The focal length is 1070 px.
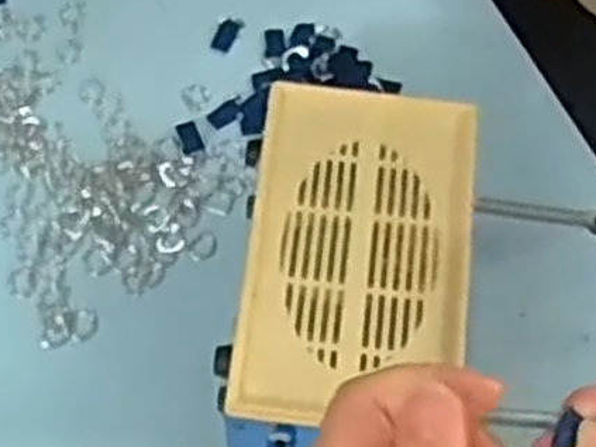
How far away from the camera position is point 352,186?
1.788ft

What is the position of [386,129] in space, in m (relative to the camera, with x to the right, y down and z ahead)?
(0.046, -0.049, 0.555)

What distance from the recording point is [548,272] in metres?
0.65

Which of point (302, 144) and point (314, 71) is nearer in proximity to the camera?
point (302, 144)

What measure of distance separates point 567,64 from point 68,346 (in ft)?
1.76

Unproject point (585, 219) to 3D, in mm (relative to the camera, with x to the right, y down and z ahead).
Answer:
(160, -2, 597)

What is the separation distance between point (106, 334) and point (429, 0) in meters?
0.31

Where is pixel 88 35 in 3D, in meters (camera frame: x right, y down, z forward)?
(-0.138, -0.124, 0.705)

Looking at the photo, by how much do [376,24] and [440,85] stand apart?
0.06 metres

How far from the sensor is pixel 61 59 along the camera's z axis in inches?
27.42

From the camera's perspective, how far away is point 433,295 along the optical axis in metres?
0.52

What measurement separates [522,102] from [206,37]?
213mm

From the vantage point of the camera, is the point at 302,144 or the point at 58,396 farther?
the point at 58,396

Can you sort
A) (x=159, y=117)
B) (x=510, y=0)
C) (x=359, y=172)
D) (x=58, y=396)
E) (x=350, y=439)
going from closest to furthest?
(x=350, y=439) < (x=359, y=172) < (x=58, y=396) < (x=159, y=117) < (x=510, y=0)

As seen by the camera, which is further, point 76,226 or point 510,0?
point 510,0

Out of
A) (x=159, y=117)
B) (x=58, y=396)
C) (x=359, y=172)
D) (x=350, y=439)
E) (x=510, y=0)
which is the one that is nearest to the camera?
(x=350, y=439)

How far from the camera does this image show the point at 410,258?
0.53m

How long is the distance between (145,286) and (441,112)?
211 mm

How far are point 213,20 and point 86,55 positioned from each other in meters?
0.09

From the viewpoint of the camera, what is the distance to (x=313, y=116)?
1.817ft

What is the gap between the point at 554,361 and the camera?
24.94 inches

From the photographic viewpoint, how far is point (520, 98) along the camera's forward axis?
2.314 feet

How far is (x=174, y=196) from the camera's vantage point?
66.3 centimetres
